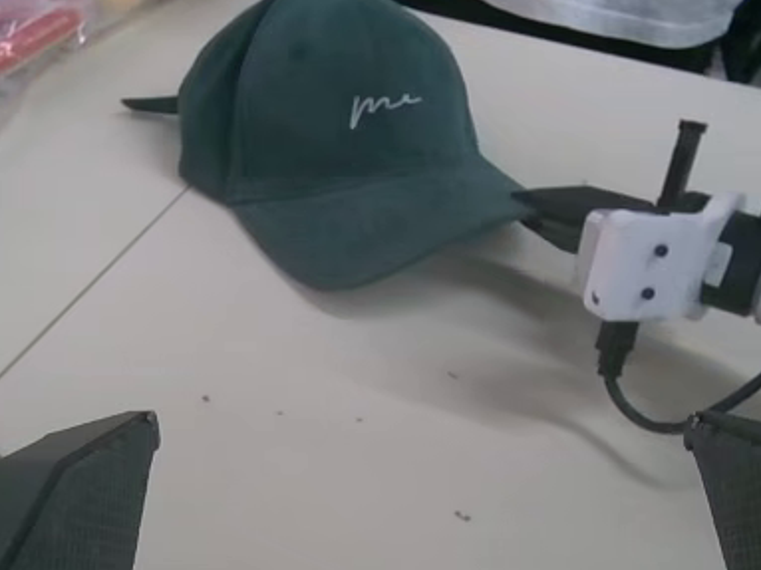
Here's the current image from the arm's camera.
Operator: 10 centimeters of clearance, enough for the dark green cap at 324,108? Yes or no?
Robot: No
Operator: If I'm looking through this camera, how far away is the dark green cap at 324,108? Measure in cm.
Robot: Around 41.8 centimeters.
